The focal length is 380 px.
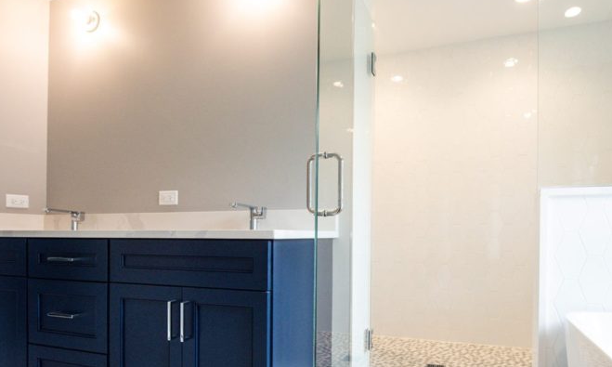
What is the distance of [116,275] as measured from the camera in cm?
159

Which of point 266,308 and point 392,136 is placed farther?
point 392,136

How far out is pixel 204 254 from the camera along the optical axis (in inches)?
56.2

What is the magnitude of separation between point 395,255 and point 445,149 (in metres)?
1.00

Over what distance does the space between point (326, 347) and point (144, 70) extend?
2026mm

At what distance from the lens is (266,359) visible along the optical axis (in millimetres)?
1273

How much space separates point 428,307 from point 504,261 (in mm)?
712

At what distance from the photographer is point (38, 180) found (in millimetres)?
2750

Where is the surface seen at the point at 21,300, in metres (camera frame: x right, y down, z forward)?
(-1.29, 0.54, 1.82)

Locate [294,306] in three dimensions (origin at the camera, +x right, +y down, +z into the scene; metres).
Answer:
(-0.04, 0.48, 1.45)

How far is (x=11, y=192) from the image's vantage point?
8.49 ft

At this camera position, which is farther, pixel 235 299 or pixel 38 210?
pixel 38 210

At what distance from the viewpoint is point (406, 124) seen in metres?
3.31

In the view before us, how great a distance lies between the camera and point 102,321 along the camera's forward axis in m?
1.59

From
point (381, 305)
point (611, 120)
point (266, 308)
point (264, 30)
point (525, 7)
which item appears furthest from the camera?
point (381, 305)

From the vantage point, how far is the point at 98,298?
1618 millimetres

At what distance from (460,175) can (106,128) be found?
8.56 feet

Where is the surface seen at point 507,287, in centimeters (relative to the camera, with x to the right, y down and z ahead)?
(158, 81, 282)

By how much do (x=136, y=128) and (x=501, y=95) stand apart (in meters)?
2.68

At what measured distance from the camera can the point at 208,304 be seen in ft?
4.60

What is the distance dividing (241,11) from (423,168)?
1.84 m

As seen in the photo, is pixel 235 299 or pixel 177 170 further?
pixel 177 170

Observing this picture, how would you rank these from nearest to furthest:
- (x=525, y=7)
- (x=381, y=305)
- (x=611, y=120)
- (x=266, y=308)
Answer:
(x=266, y=308) → (x=611, y=120) → (x=525, y=7) → (x=381, y=305)
